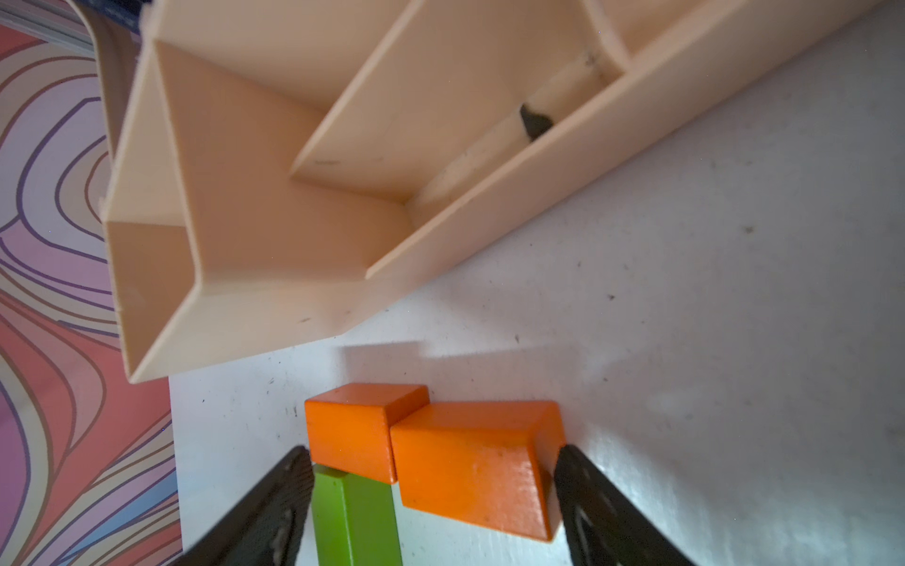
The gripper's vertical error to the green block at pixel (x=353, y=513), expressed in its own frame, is 72 mm down.
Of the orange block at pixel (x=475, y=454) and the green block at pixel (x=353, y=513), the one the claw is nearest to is the orange block.
